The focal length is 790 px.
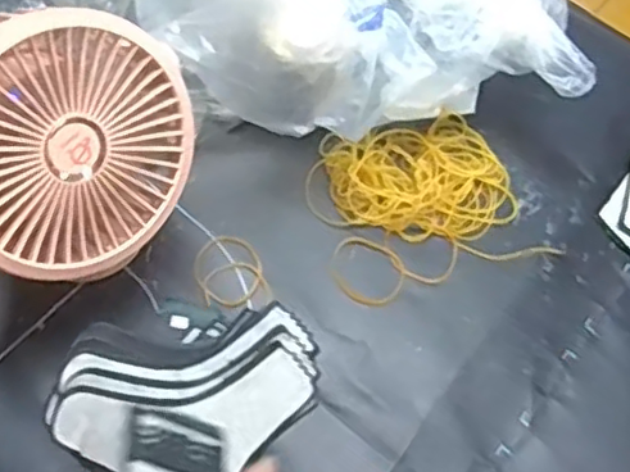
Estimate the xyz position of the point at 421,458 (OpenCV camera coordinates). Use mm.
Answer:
(56, 118, 439)

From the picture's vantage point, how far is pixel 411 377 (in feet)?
1.490

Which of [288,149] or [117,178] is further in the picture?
[288,149]

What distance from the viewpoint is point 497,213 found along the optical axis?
50.1 cm

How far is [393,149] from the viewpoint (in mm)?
505

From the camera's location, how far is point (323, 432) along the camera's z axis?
1.443ft

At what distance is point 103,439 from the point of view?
299 millimetres

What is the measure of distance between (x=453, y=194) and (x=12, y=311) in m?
0.273

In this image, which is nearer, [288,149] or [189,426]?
[189,426]

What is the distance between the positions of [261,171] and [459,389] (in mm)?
179

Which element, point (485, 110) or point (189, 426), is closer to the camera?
point (189, 426)

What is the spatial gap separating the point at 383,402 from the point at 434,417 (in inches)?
1.13

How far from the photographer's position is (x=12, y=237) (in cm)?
36.0

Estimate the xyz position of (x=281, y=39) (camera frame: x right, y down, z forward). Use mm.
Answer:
(-20, -114, 448)

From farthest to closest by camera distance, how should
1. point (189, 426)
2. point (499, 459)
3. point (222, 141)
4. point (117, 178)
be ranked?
1. point (222, 141)
2. point (499, 459)
3. point (117, 178)
4. point (189, 426)

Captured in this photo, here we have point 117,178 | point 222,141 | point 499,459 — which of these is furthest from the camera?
point 222,141

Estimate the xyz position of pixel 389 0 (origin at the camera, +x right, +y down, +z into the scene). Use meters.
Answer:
(0.044, -0.141, 0.465)

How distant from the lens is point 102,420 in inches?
11.76

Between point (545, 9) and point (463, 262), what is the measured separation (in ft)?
0.534

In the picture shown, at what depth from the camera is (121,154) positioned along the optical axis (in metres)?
0.384

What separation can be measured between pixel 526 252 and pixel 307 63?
17.6 centimetres

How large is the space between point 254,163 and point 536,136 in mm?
188

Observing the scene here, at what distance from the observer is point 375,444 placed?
0.440 meters
